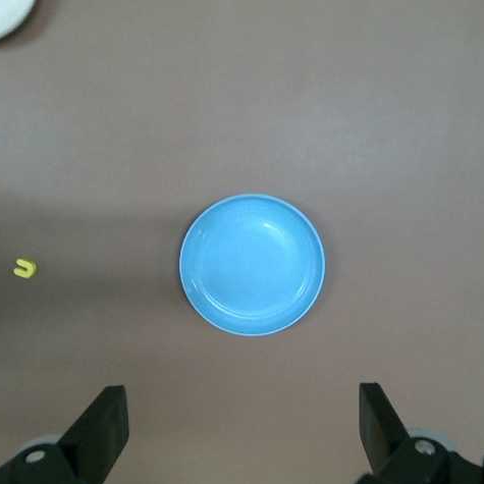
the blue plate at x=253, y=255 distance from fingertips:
15.4 inches.
